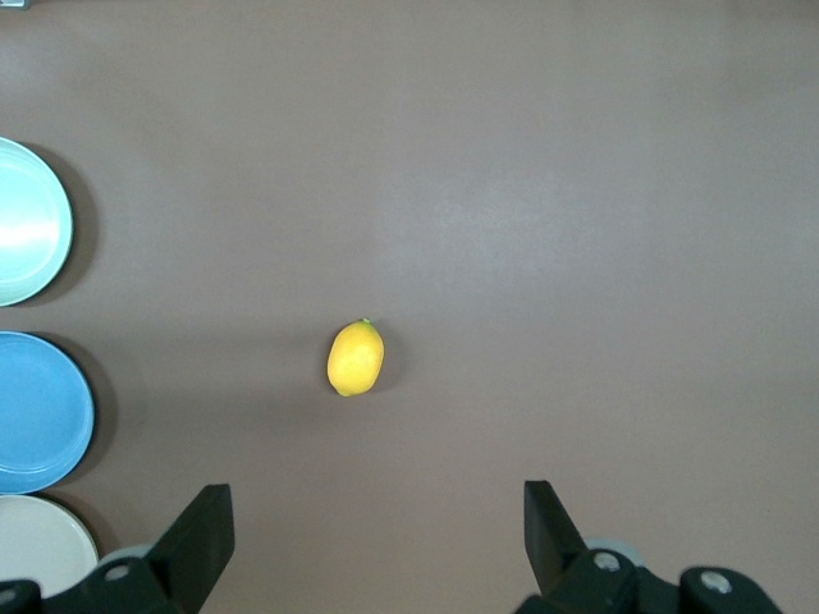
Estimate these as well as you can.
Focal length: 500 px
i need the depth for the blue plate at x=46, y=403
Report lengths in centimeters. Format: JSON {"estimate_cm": 59.9}
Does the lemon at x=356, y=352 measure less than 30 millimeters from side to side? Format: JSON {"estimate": false}
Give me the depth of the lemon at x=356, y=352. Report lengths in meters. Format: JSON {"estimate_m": 0.560}
